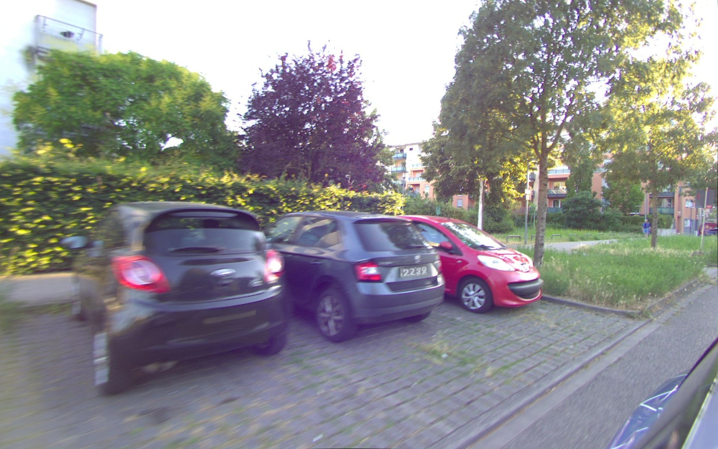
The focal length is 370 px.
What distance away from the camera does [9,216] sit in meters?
6.60

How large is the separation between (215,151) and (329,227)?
937 cm

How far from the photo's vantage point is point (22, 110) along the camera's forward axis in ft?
31.7

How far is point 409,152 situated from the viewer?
259 ft

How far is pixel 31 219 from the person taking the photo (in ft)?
22.2

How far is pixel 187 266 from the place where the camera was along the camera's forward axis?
2.91 metres

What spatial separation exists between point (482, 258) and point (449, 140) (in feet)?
13.9

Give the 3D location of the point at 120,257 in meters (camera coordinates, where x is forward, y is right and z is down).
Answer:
(2.97, -1.87, 0.29)

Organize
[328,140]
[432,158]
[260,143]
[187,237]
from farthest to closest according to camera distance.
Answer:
[432,158]
[328,140]
[260,143]
[187,237]

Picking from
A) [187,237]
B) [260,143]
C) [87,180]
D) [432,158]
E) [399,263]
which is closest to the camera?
[187,237]

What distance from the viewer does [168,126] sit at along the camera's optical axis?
10.6 metres

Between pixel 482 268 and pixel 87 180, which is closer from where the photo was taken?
pixel 482 268

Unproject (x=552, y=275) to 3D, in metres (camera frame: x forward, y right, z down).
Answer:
(7.11, 3.81, 1.03)

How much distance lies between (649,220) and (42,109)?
145 ft

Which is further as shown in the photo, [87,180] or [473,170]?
[473,170]

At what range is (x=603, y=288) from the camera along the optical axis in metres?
6.67

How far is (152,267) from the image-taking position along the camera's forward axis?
2905 mm

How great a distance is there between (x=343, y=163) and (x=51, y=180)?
28.0ft

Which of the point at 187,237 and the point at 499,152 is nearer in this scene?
the point at 187,237

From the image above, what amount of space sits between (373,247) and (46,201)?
21.8ft

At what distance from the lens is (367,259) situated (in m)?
4.01

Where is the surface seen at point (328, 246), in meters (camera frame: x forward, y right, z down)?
(4.53, -0.32, 0.30)

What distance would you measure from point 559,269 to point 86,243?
29.0 ft
